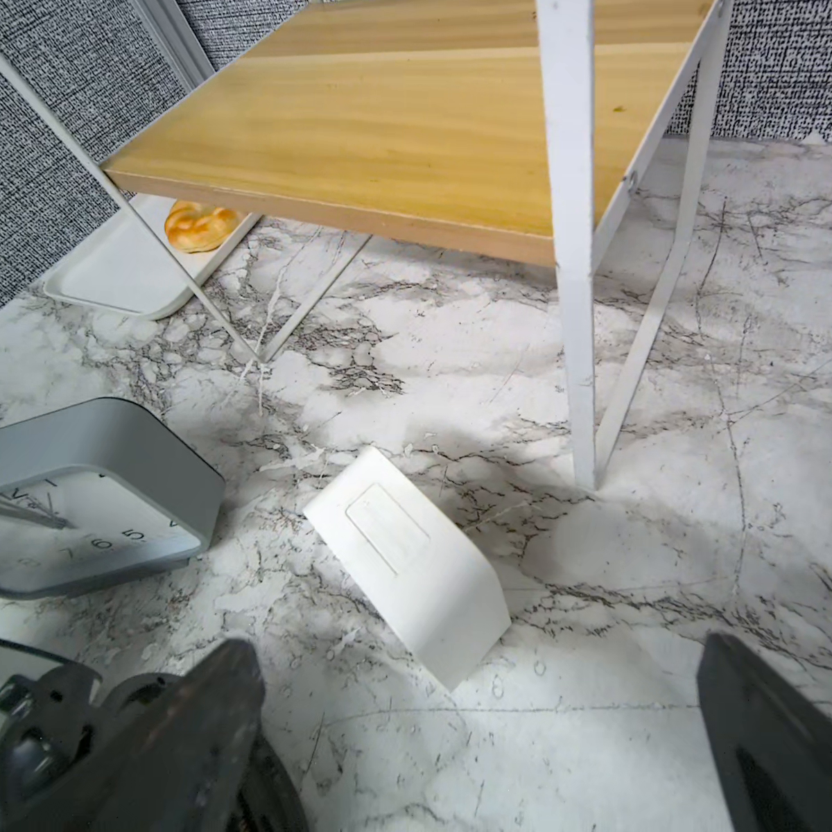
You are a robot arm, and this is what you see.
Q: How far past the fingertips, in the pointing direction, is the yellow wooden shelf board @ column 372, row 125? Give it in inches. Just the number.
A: 7.2
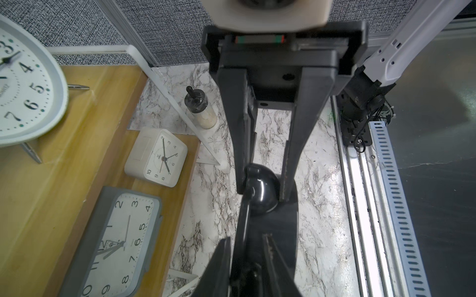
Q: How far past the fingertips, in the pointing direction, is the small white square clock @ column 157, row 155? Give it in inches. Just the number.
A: 6.8
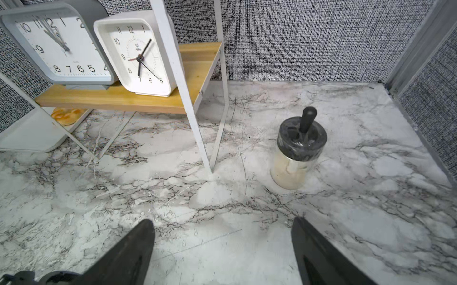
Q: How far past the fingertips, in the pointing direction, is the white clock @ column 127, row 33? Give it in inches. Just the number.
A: 6.4
